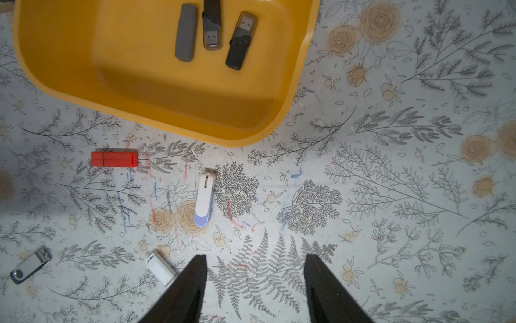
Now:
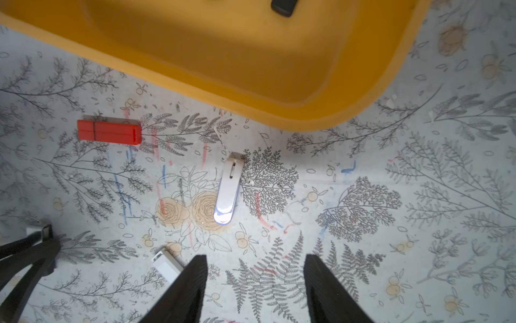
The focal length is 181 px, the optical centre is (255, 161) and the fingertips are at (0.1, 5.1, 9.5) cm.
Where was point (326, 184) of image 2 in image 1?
[280, 187]
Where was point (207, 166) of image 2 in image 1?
[188, 180]
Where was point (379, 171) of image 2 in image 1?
[320, 174]
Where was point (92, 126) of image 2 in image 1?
[101, 155]
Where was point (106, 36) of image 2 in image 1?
[113, 92]
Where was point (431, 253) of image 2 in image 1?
[373, 241]
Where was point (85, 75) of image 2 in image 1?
[98, 119]
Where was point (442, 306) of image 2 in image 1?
[392, 289]
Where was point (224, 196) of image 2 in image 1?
[201, 203]
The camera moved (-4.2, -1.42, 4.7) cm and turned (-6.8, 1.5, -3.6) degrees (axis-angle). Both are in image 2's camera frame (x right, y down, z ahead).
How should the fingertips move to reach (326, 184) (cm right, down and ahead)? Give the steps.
In image 1: (280, 187)
Lens distortion: small
Corrected for the turn = (280, 187) rotated by (6.8, -1.5, 3.6) degrees = (274, 167)
Parallax in x = 274 - 326 = -52 px
Pixels from centre = 274 - 255 = 19 px
Depth = (focal length * move right - pixels from centre * move ahead) / parallax = (181 * (-4.2) - 19 * 4.7) / (-52) = (-760.2 - 89.3) / (-52) = -849.5 / (-52) = 16.3 cm
Right of the camera ≈ 6.4 cm
Down from the camera ≈ 1.9 cm
Offset = (right, down, depth) - fingertips = (6.4, 1.9, 16.3) - (0.1, 5.1, 9.5) = (6.3, -3.2, 6.8) cm
Between the fingers? no
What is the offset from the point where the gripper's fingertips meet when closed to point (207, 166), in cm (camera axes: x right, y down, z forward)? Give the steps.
In image 1: (188, 180)
Lens distortion: small
Corrected for the turn = (188, 180) rotated by (6.8, -1.5, 3.6) degrees = (182, 154)
Parallax in x = 182 - 207 = -25 px
Pixels from centre = 182 - 255 = -73 px
Depth = (focal length * move right - pixels from centre * move ahead) / parallax = (181 * (-4.2) - (-73) * 4.7) / (-25) = (-760.2 - (-343.1)) / (-25) = -417.1 / (-25) = 16.7 cm
Right of the camera = (x - centre x) * depth / focal length = (207 - 255) * 16.7 / 181 = -4.4 cm
Down from the camera = (y - centre y) * depth / focal length = (166 - 161) * 16.7 / 181 = 0.5 cm
Offset = (right, down, depth) - fingertips = (-4.4, 0.5, 16.7) - (0.1, 5.1, 9.5) = (-4.5, -4.6, 7.2) cm
Between the fingers? no
